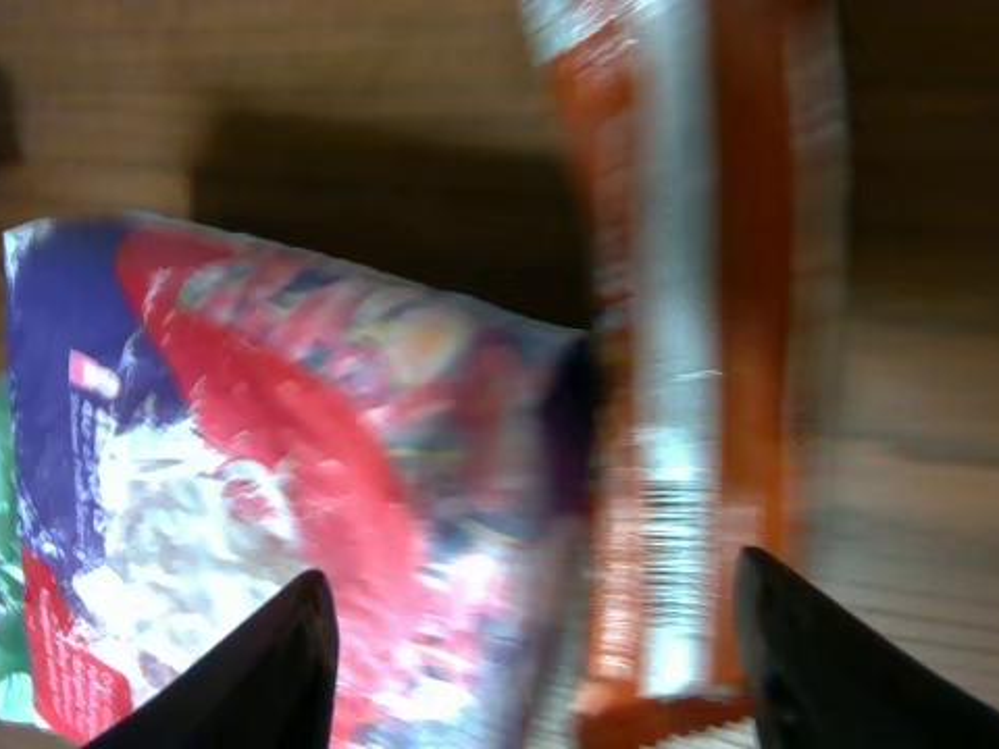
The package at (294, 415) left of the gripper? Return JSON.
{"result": true}
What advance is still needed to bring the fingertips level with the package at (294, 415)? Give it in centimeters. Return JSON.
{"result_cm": 2.5}
